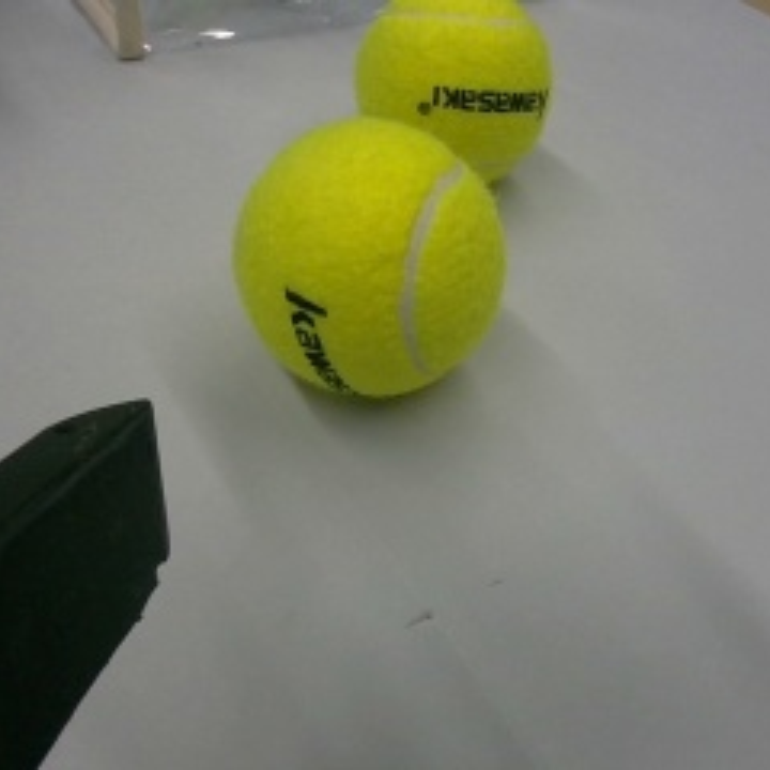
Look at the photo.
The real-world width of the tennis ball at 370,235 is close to 0.060 m.
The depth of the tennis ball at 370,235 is 0.143 m.
